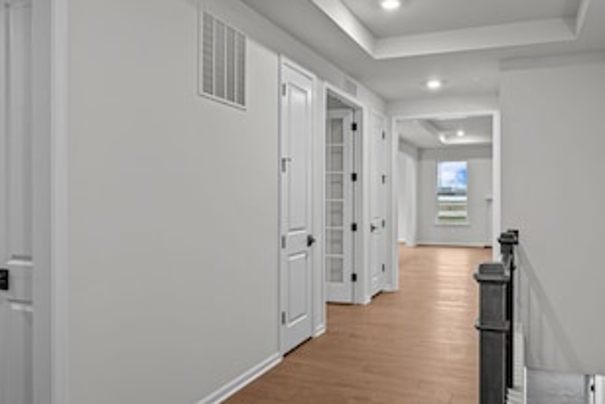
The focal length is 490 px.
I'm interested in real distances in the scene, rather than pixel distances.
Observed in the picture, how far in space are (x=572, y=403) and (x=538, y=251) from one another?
2.72m

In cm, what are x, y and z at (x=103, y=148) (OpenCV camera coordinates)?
(-91, -25, 235)

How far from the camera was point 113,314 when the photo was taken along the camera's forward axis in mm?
2420

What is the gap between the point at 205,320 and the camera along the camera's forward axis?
311cm

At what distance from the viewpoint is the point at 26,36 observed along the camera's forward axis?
2.47m

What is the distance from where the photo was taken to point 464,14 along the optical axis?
13.4 feet

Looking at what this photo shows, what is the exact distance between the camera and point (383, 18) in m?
4.23

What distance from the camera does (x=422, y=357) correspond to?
158 inches

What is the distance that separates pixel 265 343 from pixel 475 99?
4404 millimetres

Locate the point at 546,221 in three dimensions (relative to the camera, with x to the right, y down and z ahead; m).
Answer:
(2.39, 0.19, 4.61)

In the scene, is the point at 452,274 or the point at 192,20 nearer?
the point at 192,20

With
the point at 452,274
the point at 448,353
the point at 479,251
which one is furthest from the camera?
the point at 479,251

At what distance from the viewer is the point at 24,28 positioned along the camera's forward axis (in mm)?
2474

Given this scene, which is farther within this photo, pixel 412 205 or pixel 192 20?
pixel 412 205

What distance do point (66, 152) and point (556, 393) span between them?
649 centimetres

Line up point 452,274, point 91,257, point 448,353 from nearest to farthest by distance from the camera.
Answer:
point 91,257
point 448,353
point 452,274

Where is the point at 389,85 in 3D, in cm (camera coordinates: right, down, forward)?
(108, -142, 592)

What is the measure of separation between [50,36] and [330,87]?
10.4 feet

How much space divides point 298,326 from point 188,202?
191cm

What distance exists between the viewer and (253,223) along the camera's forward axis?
3.68 metres

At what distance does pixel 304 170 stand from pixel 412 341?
186 centimetres

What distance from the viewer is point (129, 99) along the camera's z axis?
2.50 m

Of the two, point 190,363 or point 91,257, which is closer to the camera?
point 91,257
